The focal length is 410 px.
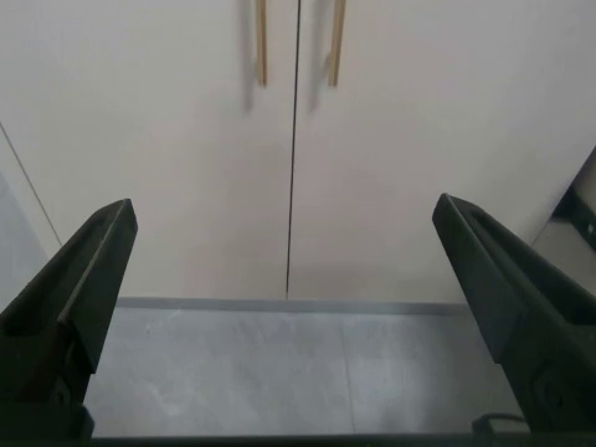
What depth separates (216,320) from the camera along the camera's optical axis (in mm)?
922

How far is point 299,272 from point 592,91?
0.501 metres

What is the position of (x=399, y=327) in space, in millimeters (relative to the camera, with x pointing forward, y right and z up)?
(934, 224, -233)

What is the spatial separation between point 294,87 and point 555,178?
411 millimetres

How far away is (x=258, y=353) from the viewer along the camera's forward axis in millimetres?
874

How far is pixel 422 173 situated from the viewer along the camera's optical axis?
0.616 m

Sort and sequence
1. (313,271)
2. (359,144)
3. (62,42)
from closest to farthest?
(62,42), (359,144), (313,271)

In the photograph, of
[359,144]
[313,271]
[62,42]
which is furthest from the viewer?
[313,271]

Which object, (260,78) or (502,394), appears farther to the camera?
(502,394)

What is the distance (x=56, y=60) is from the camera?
46.7 centimetres

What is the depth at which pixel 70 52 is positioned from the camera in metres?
0.462

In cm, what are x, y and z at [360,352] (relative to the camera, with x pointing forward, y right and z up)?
(88.7, 13.3, -27.7)

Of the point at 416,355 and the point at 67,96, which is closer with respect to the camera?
the point at 67,96

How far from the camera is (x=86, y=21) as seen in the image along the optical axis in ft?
1.439

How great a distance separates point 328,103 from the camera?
52.9 cm

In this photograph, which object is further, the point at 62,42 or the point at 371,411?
the point at 371,411

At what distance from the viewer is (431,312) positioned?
0.957m

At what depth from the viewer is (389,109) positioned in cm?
54.1

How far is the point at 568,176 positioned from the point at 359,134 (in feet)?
1.049

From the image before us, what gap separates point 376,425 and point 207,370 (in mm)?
350

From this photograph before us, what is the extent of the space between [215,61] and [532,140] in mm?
436

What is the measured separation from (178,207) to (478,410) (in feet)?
2.258

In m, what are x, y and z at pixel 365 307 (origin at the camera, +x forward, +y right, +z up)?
(0.940, 0.151, -0.191)
